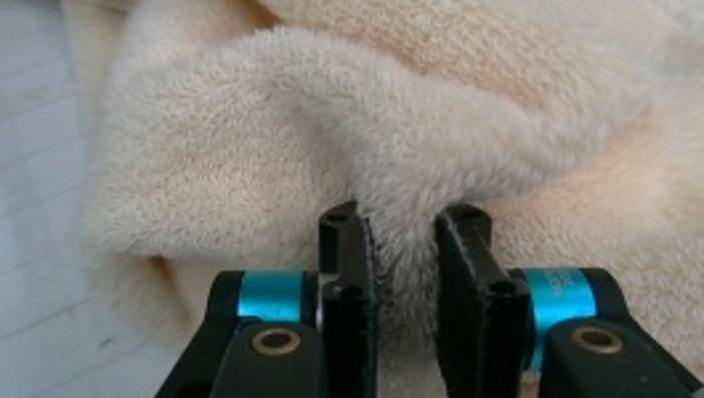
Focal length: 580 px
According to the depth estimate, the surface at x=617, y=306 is 8.0 centimetres from the camera.
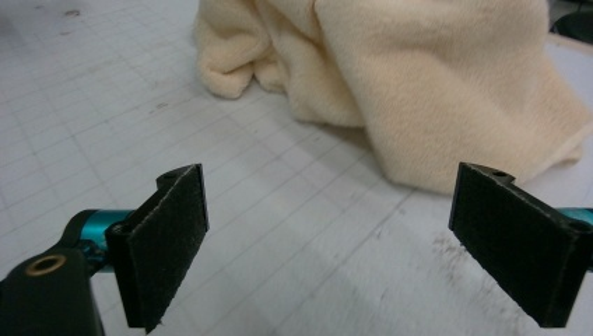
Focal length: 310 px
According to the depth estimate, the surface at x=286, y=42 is 21.0 centimetres from the camera.
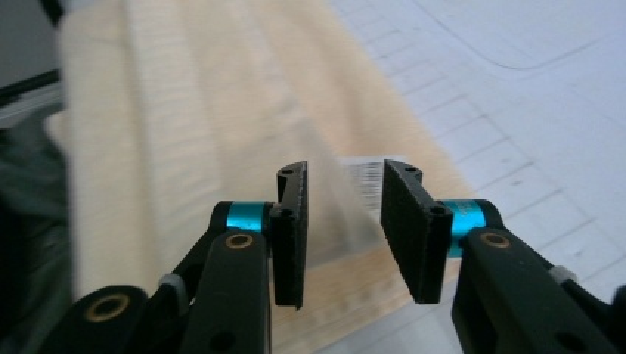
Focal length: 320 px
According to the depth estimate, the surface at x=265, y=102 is 21.7 centimetres from the camera.
